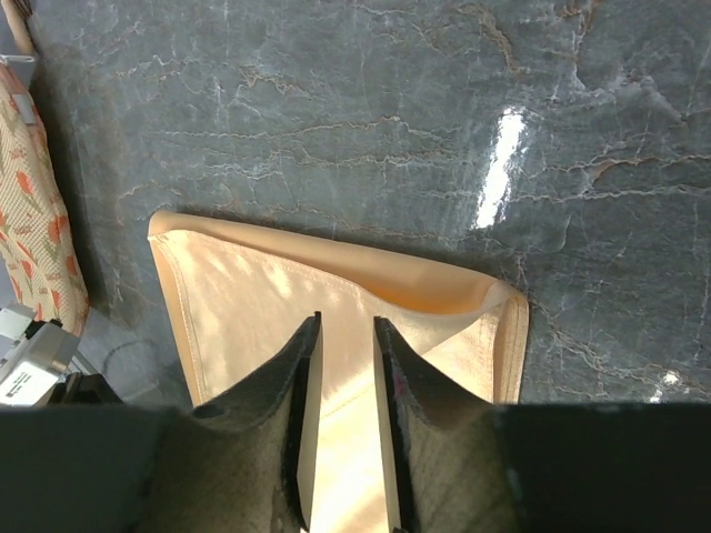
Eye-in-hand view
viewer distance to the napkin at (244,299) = 273 millimetres
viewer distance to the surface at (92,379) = 321 millimetres
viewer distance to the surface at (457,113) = 159 millimetres
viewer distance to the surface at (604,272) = 143 millimetres
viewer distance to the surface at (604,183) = 136 millimetres
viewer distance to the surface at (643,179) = 129 millimetres
